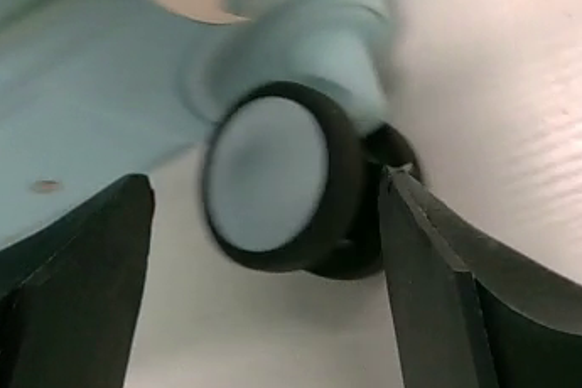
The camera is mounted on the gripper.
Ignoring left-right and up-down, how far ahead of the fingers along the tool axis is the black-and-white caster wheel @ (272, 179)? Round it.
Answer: 2 centimetres.
